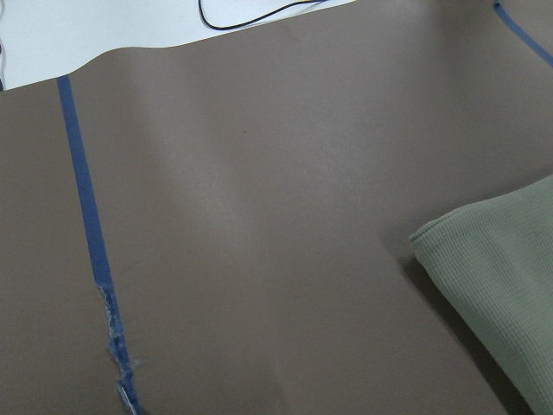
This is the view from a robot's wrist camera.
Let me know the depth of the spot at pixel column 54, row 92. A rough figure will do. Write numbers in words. Thirty-three centimetres
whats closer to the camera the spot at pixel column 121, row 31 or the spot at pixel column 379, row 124 The spot at pixel column 379, row 124
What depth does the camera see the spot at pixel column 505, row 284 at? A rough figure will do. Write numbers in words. Twenty-four centimetres
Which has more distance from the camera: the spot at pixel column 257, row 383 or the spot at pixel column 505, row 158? The spot at pixel column 505, row 158
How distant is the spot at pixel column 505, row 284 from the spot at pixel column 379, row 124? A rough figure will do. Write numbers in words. Fourteen centimetres
